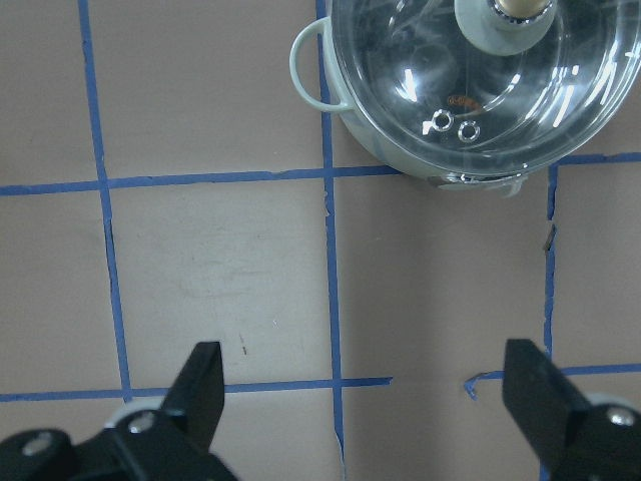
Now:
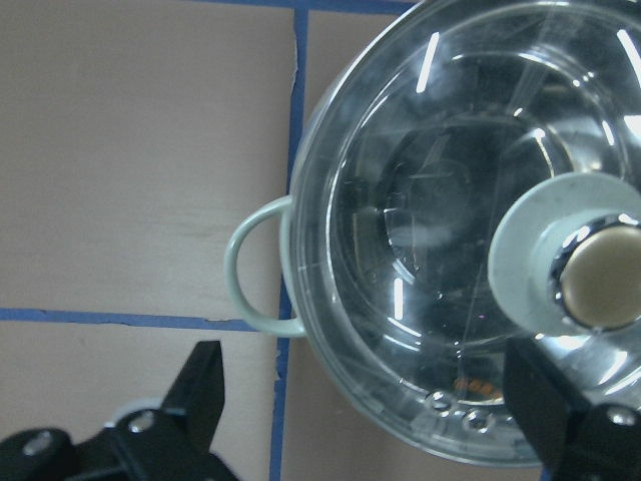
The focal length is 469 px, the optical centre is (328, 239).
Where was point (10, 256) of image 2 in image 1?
[126, 137]
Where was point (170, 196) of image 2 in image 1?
[237, 79]
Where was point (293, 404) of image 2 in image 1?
[341, 235]
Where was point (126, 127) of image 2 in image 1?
[203, 31]
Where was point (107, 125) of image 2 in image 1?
[190, 32]
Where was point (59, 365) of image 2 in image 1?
[164, 220]
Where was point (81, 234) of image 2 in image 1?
[176, 115]
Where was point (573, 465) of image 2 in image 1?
on the gripper
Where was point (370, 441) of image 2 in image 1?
[404, 261]
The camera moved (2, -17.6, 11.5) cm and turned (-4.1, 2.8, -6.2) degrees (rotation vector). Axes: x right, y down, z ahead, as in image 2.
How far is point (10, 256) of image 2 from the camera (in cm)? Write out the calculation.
Match in image 1: (126, 137)
Lens distortion: small
With the camera's turn undone = (126, 137) rotated by (4.1, -2.8, 6.2) degrees = (108, 75)
Parallax in y = 75 - 256 = -181 px
Pixels from centre = 75 - 239 = -164 px
Depth = (focal length * move down - pixels from centre * move ahead) / parallax = (469 * (-17.6) - (-164) * 11.5) / (-181) = (-8254.4 - (-1886)) / (-181) = -6368.4 / (-181) = 35.2 cm
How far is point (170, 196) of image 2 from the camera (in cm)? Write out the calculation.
Match in image 1: (237, 79)
Lens distortion: small
With the camera's turn undone = (237, 79) rotated by (4.1, -2.8, 6.2) degrees = (230, 28)
Parallax in y = 28 - 196 = -168 px
Pixels from centre = 28 - 239 = -211 px
Depth = (focal length * move down - pixels from centre * move ahead) / parallax = (469 * (-17.6) - (-211) * 11.5) / (-168) = (-8254.4 - (-2426.5)) / (-168) = -5827.9 / (-168) = 34.7 cm
